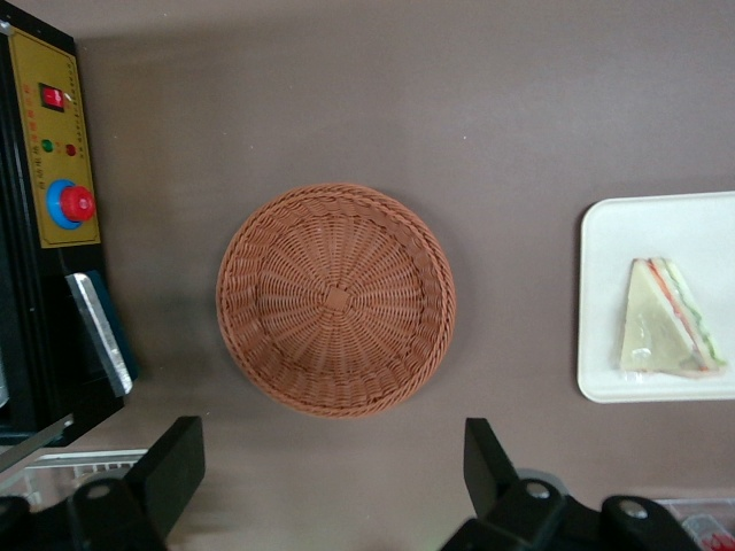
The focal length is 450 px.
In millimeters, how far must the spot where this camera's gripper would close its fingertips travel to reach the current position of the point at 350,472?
529

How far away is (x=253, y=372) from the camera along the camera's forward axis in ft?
1.860

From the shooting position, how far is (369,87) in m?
0.543

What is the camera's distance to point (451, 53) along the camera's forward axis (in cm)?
52.9

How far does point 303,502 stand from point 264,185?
1.511 feet

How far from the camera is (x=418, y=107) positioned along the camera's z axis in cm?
54.2

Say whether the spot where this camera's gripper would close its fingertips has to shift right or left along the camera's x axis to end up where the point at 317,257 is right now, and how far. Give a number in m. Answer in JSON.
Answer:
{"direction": "left", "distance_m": 0.056}

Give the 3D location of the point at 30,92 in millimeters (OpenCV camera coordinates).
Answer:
(-361, -201, 472)

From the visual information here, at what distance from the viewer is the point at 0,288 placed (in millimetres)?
450

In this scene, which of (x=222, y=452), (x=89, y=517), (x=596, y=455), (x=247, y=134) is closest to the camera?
(x=89, y=517)

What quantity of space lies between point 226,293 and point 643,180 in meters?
0.529

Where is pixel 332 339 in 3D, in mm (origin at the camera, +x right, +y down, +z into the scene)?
(-51, 76, 591)

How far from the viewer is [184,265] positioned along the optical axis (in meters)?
0.602

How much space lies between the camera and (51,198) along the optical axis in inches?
19.35

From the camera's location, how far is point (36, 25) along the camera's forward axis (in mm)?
487

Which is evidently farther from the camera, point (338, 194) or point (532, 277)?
point (532, 277)

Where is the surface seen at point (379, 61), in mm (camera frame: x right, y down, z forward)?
(11, -266, 536)

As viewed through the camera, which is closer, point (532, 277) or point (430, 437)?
point (532, 277)

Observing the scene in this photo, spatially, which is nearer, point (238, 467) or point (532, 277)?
point (532, 277)

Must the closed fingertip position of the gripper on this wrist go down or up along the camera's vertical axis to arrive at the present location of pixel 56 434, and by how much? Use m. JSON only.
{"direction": "down", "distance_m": 0.116}

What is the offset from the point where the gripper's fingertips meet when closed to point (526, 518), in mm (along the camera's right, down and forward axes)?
(45, -2, -69)

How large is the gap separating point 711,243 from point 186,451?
63.5 cm

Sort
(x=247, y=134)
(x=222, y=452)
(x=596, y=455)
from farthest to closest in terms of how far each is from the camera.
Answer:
(x=222, y=452) → (x=596, y=455) → (x=247, y=134)

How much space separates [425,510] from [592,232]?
1.476 feet

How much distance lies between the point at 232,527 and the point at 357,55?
69.1cm

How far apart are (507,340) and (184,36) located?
56.3 cm

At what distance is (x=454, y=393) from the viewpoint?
60.9cm
